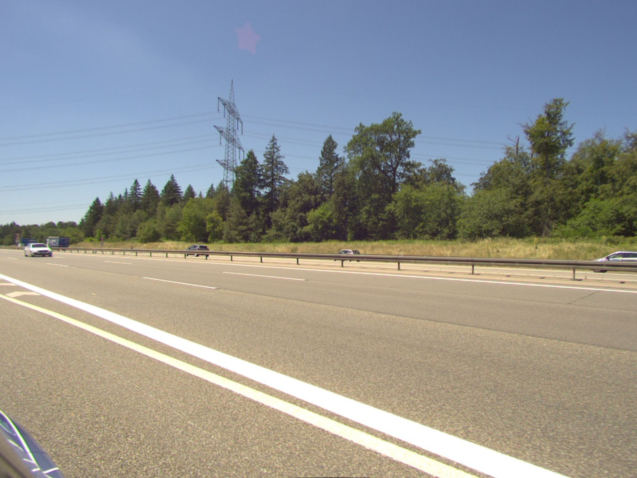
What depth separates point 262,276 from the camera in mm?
17197

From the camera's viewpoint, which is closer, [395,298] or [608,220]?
[395,298]

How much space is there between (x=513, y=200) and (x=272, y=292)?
51.8 metres

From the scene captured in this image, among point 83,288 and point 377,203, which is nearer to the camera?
point 83,288

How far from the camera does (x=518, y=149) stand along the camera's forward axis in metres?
77.7

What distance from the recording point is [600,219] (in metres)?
51.0

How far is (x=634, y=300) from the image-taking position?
9.06 metres

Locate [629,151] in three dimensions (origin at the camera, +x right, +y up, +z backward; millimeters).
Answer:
(45201, 12259, -55913)

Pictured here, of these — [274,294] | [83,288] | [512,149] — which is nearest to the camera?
[274,294]

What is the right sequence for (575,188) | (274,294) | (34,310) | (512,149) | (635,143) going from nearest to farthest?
1. (34,310)
2. (274,294)
3. (575,188)
4. (635,143)
5. (512,149)

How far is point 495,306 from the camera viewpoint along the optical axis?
28.1 ft

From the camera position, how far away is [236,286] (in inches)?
531

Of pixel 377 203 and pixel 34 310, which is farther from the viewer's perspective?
pixel 377 203

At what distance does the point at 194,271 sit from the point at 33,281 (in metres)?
6.91

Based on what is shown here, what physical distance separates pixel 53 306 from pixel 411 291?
908 cm

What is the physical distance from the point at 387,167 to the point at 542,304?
72.1m

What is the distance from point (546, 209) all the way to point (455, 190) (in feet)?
48.8

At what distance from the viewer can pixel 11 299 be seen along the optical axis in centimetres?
1083

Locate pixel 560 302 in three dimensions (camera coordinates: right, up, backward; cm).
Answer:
(559, -142, -896)

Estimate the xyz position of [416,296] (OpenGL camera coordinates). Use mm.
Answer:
(2553, -1467, -10242)

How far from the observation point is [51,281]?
1596 centimetres

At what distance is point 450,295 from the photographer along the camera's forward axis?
10543 millimetres

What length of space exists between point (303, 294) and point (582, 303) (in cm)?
685
